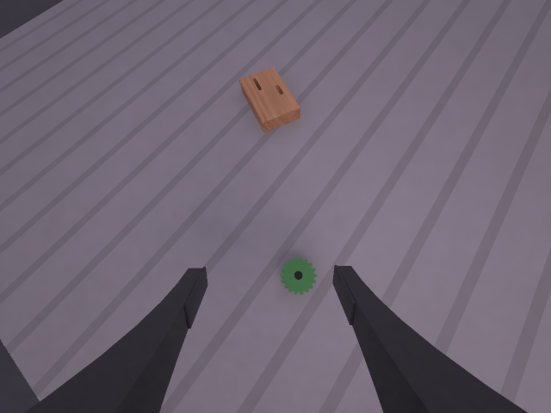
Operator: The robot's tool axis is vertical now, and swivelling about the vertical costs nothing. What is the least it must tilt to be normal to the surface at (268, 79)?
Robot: 0 degrees
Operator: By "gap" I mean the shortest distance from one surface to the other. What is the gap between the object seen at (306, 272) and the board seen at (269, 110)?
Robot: 158 millimetres
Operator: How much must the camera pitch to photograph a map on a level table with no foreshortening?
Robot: 22 degrees
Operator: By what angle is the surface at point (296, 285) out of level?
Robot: 0 degrees
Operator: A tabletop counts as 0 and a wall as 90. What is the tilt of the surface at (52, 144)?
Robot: 0 degrees
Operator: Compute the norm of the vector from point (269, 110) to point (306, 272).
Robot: 189 millimetres
